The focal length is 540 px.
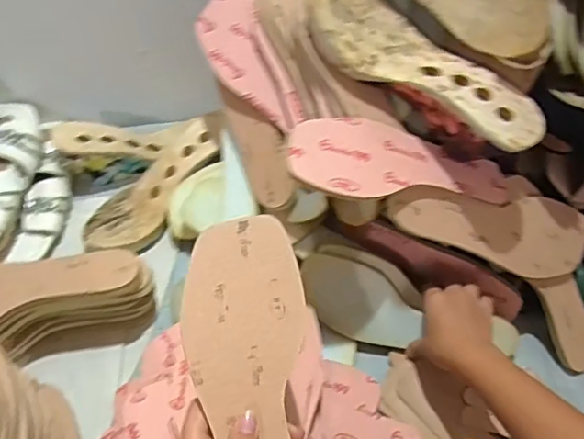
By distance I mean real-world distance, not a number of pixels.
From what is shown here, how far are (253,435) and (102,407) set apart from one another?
1.028ft

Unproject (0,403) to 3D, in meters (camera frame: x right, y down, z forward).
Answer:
(-0.220, 0.140, 0.425)

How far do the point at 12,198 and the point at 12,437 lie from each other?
32.2cm

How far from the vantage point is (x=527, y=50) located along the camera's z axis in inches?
18.71

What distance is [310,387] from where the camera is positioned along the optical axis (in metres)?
0.514

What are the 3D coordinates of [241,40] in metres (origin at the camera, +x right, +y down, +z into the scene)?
(-0.055, -0.195, 0.618)

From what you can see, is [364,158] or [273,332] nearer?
[273,332]

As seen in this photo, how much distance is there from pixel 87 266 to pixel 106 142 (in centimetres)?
21.9

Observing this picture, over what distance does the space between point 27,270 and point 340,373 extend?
1.110 ft

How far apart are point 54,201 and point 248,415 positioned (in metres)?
0.480

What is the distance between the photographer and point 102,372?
0.609 metres

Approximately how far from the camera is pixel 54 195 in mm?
728

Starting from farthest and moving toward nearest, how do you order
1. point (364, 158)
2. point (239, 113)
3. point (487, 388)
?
point (239, 113)
point (364, 158)
point (487, 388)

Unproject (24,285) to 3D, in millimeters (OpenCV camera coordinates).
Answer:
(-266, 66, 565)

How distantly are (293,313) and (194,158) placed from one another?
0.390 metres

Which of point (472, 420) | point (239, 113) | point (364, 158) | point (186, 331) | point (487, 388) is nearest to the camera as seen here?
point (186, 331)

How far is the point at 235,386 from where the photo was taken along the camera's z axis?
36.0 cm

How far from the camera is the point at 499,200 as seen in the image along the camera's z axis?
0.544 meters

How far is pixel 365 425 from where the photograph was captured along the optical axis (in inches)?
21.53

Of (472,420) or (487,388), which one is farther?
(472,420)

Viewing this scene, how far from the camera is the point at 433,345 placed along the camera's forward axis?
1.724ft

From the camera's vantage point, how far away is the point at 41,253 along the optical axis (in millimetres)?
686

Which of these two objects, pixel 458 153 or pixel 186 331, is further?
pixel 458 153
